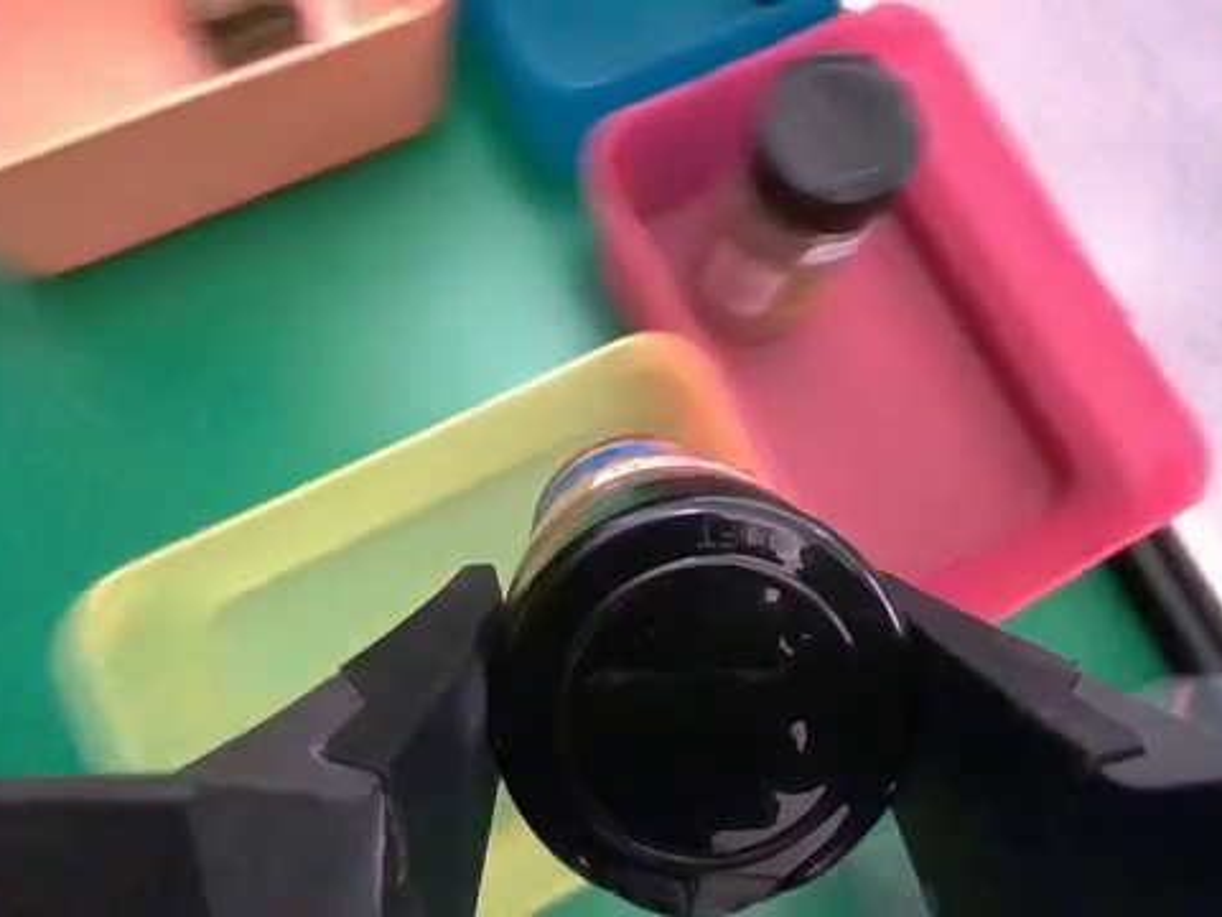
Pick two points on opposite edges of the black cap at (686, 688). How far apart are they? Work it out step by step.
Actual size ≈ 4.3 cm
Endpoints: (508, 623), (900, 767)
Size in the image = √((900 − 508)² + (767 − 623)²) = 418 px
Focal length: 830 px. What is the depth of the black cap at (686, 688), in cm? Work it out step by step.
Depth = focal length × actual size / size in the image = 830 × 4.3 / 418 = 8.5 cm
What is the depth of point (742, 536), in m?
0.08
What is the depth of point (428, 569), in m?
0.29
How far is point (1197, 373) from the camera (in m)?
1.25
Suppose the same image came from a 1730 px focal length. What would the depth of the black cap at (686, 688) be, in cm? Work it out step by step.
Depth = focal length × actual size / size in the image = 1730 × 4.3 / 418 = 17.8 cm
